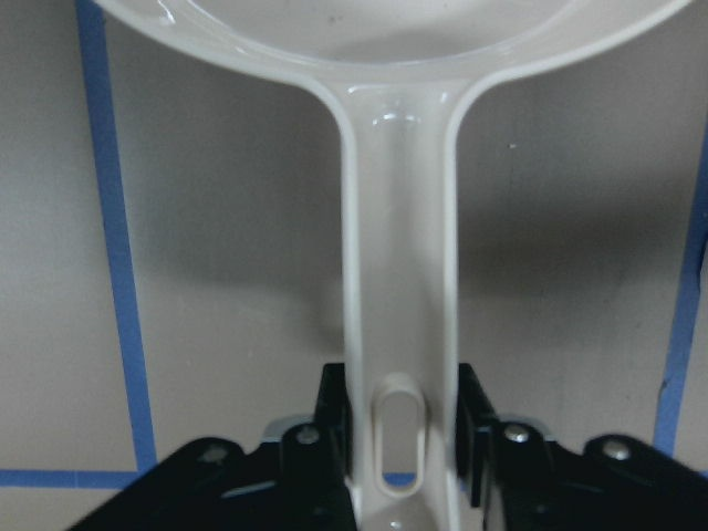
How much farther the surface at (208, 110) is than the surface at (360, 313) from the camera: 4.4 centimeters.
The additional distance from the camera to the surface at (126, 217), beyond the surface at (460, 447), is 7.8 centimeters.
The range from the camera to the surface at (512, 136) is 19.9 centimeters.
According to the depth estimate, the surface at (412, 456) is 20.4 centimeters from the camera.
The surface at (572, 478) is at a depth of 9.8 centimeters.
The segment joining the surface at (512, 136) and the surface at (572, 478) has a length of 13.6 centimeters.
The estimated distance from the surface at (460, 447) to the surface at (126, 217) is 15.8 centimeters.
